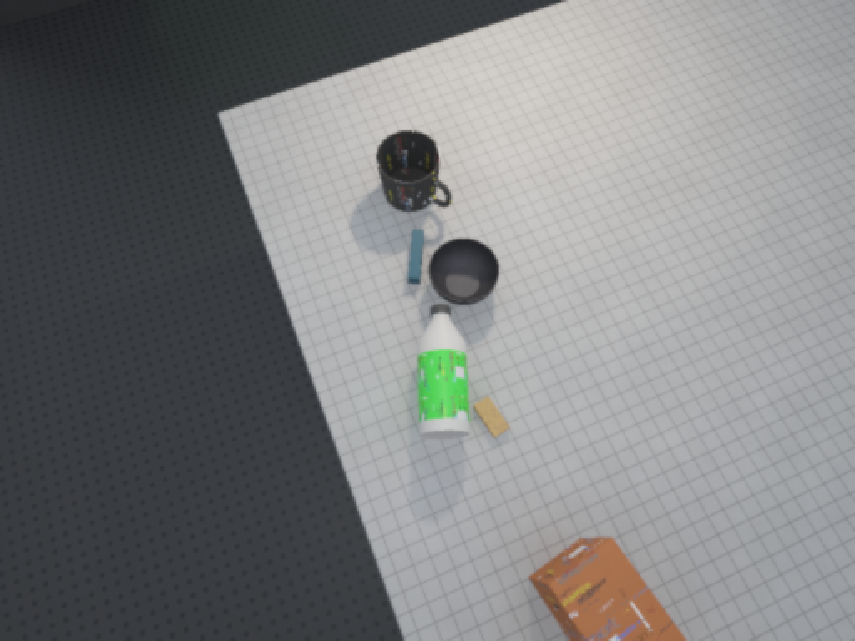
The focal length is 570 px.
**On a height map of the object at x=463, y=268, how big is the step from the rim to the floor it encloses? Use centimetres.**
4.4

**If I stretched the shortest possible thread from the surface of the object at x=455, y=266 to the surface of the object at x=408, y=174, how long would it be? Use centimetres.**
6.2

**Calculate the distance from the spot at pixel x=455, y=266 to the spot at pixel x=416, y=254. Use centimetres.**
6.2

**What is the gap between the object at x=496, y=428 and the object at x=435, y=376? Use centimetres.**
1.3

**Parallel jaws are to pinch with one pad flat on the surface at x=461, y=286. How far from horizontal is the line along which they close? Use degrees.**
89

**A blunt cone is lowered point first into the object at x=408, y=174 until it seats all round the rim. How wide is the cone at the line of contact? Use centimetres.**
9.2

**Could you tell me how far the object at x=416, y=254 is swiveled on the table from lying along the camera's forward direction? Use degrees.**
5

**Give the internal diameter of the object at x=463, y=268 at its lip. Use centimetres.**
10.1

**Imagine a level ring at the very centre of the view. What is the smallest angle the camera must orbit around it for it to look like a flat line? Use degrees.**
69

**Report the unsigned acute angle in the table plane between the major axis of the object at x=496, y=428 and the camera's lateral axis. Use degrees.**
58

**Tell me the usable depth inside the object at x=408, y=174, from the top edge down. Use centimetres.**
8.4

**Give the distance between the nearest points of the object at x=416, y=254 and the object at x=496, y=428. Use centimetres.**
19.9

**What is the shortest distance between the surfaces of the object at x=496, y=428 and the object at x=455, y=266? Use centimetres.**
13.2

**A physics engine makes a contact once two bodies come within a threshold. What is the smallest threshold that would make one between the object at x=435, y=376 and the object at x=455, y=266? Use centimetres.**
0.7

